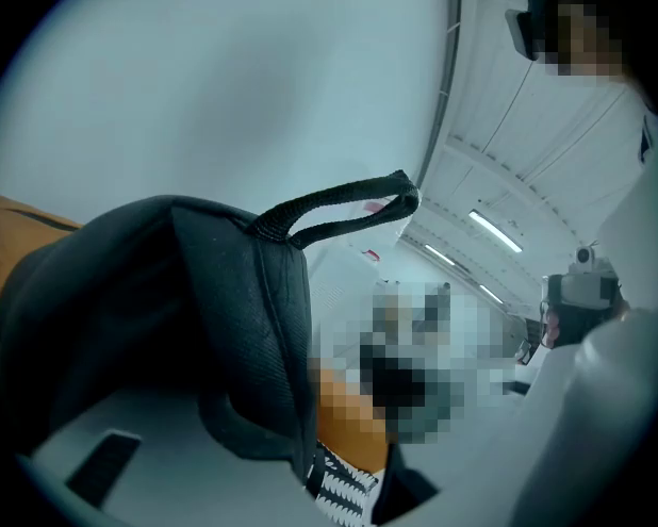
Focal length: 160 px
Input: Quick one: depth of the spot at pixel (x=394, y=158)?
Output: 1.071 metres
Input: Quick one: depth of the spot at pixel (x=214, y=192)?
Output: 0.289 metres
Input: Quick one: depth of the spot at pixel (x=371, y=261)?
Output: 0.849 metres
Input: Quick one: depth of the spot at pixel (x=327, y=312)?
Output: 0.852 metres
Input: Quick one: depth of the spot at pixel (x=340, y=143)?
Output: 0.518 metres
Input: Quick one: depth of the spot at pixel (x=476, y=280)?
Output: 5.136 metres
